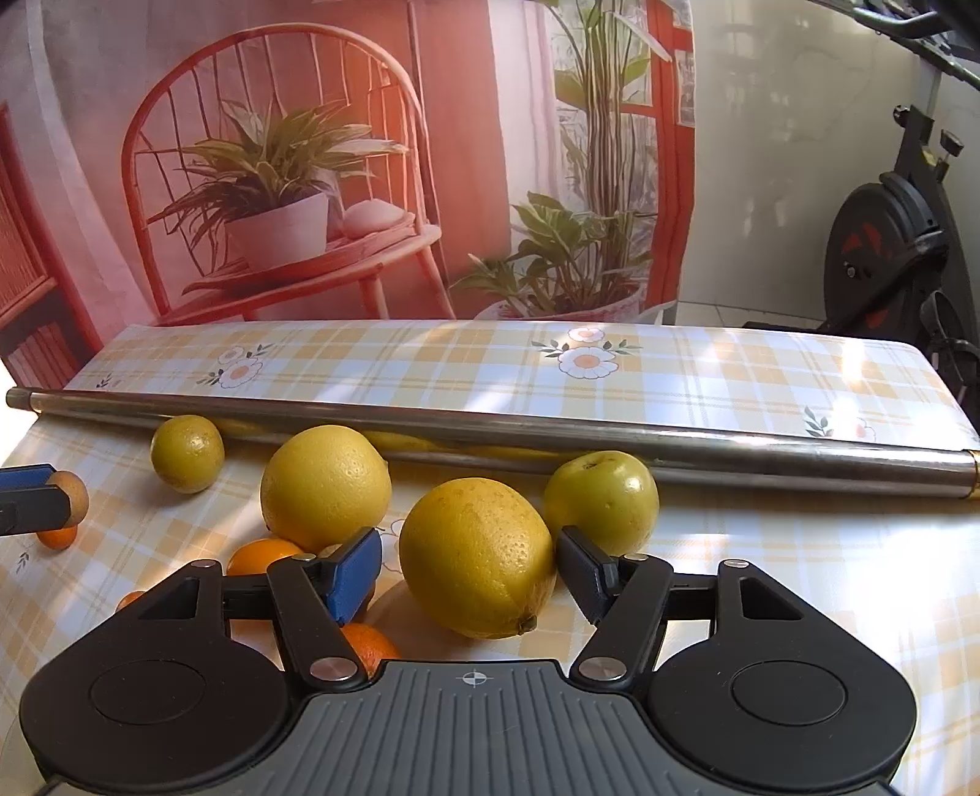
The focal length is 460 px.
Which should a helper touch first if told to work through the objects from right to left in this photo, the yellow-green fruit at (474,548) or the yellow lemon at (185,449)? The yellow-green fruit
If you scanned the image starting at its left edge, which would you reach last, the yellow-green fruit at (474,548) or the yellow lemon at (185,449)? The yellow-green fruit
